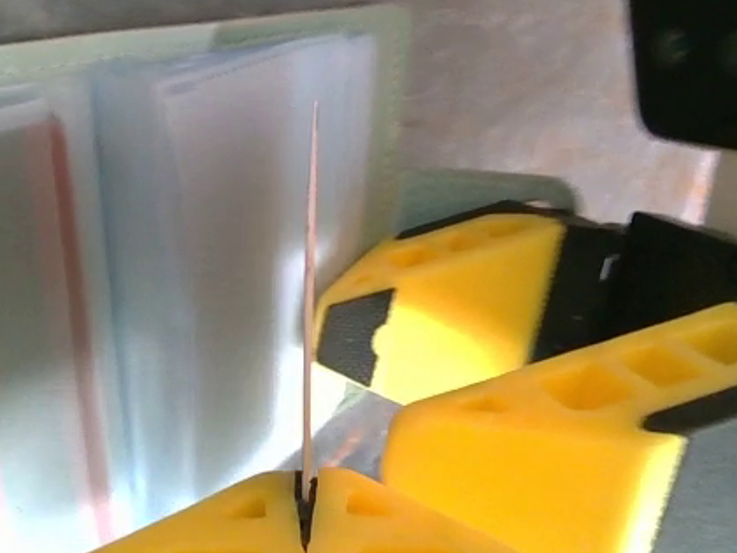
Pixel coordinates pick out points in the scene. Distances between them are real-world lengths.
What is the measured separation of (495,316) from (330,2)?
0.078m

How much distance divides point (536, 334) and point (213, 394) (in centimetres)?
7.8

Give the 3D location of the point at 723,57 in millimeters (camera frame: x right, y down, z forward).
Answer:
(68, -42, 138)

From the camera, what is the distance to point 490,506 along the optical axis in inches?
4.06

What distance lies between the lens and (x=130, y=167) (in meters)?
0.106

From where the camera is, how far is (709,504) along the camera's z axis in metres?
0.098

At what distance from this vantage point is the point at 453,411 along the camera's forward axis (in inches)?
4.14

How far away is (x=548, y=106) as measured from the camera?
260 mm

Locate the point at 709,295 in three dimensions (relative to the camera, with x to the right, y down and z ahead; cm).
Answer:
(7.1, 0.4, 15.3)

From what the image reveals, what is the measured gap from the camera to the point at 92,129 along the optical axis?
9.8cm

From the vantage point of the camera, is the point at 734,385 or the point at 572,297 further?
the point at 572,297

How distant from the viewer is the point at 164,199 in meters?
0.113

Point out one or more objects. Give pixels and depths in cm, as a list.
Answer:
- tan card (309, 287): 14.0 cm

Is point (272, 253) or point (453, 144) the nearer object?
point (272, 253)

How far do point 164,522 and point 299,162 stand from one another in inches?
3.25

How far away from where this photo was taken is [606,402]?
0.348 ft

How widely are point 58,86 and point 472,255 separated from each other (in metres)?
0.095

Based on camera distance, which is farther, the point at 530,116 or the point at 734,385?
the point at 530,116
